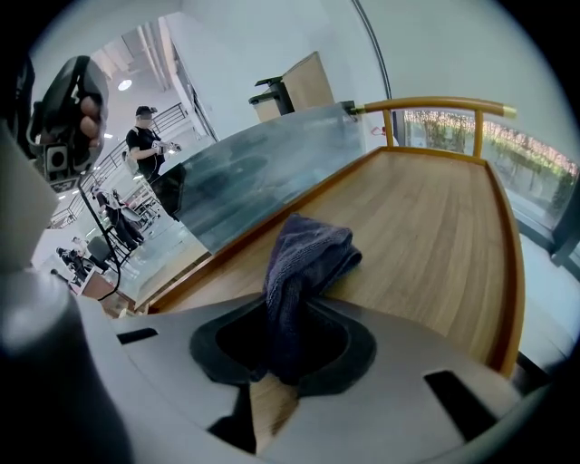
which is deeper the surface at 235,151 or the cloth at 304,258 surface at 235,151
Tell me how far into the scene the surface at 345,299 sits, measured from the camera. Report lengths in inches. 4
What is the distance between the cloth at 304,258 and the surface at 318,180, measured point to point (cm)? 27
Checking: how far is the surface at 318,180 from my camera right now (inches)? 13
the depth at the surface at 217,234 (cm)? 25
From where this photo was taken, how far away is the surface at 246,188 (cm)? 24
